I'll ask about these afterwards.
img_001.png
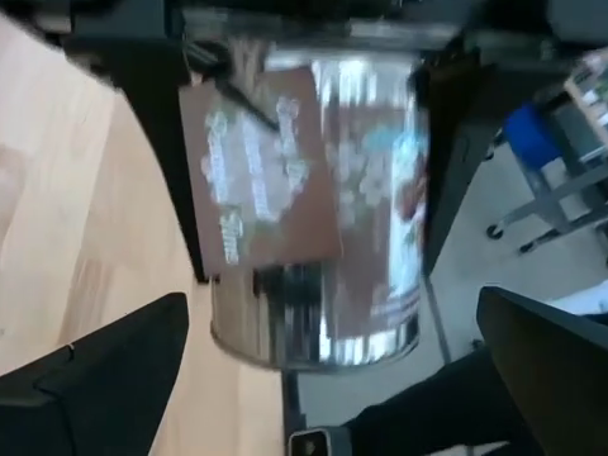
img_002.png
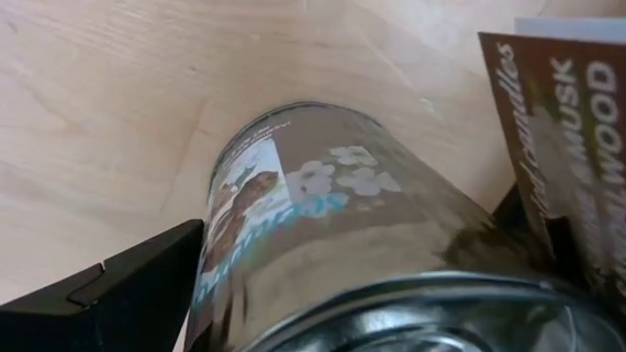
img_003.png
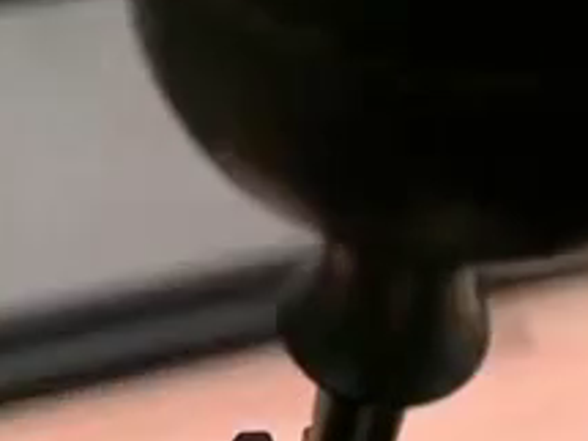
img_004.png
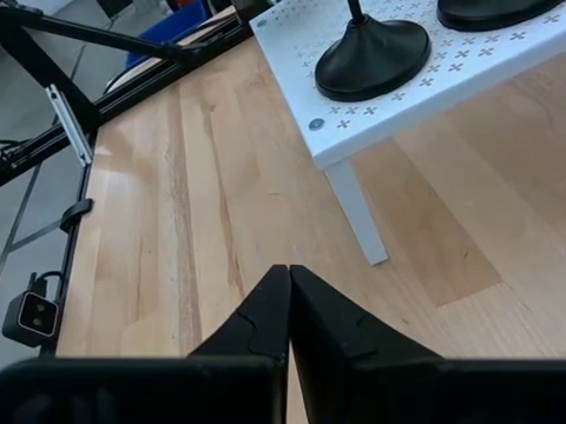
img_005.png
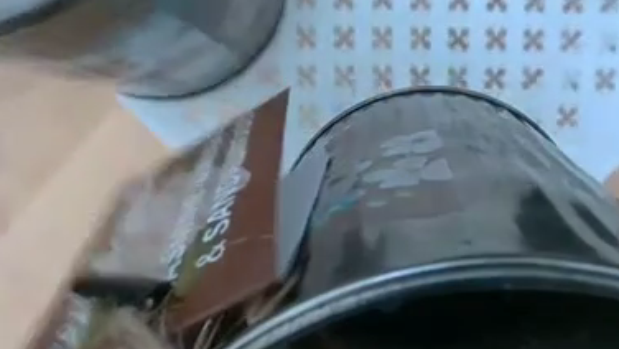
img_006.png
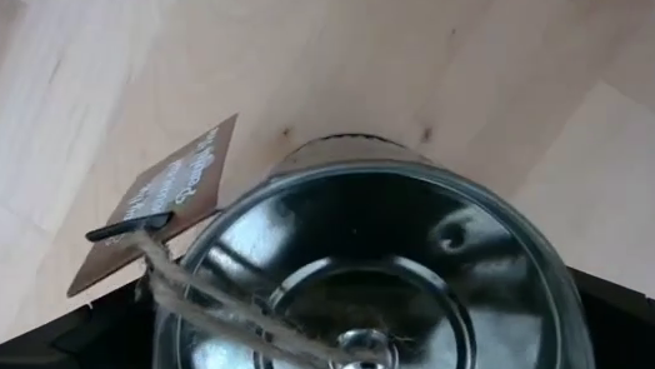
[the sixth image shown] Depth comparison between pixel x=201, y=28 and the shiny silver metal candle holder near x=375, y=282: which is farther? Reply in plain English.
Pixel x=201, y=28 is the more distant one.
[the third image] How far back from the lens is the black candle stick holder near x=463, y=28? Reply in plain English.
Roughly 0.048 m from the viewpoint.
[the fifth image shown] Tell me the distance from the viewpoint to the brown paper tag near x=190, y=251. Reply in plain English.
Its depth is about 0.073 m.
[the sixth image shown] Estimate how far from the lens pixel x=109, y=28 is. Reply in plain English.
Looks like 0.142 m.
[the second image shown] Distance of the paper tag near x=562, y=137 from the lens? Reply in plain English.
The paper tag near x=562, y=137 sits about 0.055 m away.
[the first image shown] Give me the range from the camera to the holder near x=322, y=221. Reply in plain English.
The depth is 0.111 m.
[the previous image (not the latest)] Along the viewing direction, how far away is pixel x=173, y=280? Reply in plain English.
0.070 m.
